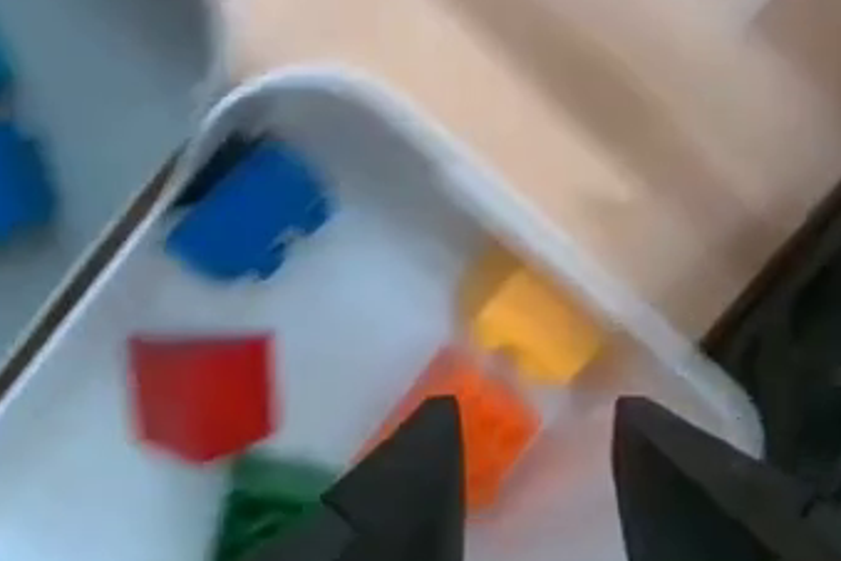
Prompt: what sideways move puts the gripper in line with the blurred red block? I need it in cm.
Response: left: 8.5 centimeters

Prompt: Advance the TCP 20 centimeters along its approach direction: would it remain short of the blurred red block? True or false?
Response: false

